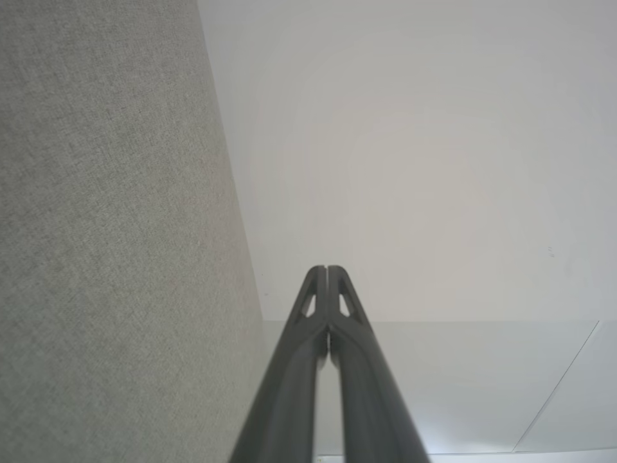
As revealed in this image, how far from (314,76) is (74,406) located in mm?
443

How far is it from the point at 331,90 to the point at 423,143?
0.159m

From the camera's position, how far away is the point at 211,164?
0.331 m

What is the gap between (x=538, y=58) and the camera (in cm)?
38.9

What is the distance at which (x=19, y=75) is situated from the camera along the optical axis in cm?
13.5

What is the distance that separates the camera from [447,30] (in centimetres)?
39.6

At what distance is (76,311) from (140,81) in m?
0.149

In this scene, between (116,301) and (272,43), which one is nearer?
(116,301)

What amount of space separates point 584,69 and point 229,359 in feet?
1.925

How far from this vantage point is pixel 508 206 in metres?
0.497

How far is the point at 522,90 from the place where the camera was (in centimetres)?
40.8

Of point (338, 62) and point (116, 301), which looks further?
point (338, 62)

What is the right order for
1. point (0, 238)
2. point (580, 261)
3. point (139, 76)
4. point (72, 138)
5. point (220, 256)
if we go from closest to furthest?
point (0, 238) → point (72, 138) → point (139, 76) → point (220, 256) → point (580, 261)

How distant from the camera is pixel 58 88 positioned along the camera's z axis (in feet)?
0.506

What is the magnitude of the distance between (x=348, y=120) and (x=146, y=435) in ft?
1.438

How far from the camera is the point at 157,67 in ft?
0.774

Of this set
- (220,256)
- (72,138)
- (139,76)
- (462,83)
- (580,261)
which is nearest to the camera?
(72,138)

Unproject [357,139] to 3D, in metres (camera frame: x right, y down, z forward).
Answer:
(0.078, -0.143, 0.489)

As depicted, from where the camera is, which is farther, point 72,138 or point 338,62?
point 338,62

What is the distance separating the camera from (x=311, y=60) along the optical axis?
44.0cm

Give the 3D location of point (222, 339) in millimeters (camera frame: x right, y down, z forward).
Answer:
(-90, 113, 333)

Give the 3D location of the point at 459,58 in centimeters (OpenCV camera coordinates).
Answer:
(20.3, -23.3, 40.8)

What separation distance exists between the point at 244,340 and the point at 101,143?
0.304 metres
